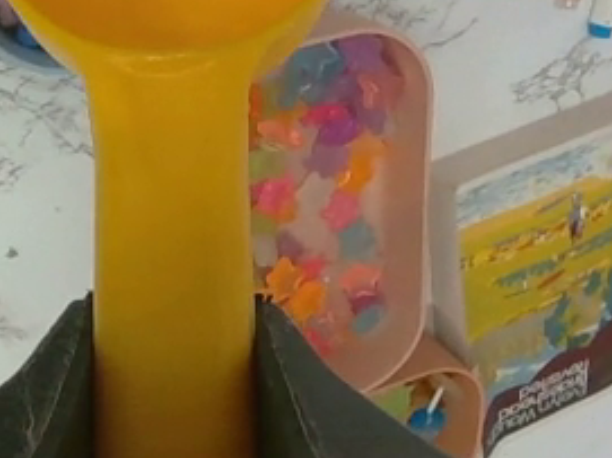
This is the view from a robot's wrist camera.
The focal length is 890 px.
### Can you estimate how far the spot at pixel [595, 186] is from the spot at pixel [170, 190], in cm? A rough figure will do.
39

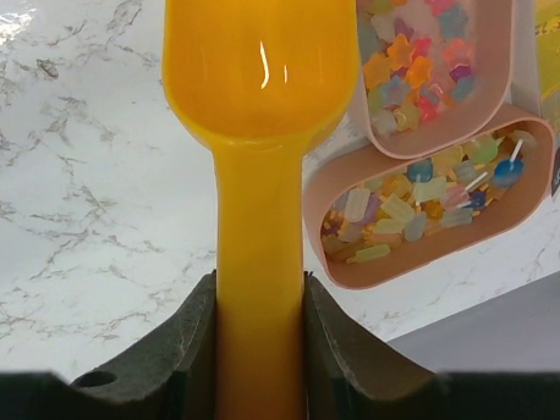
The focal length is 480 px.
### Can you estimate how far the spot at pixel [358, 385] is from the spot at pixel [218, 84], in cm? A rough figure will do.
10

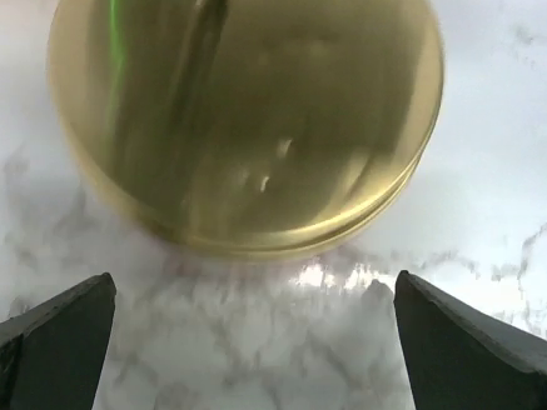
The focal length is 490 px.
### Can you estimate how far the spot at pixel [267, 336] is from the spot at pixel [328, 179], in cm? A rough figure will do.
7

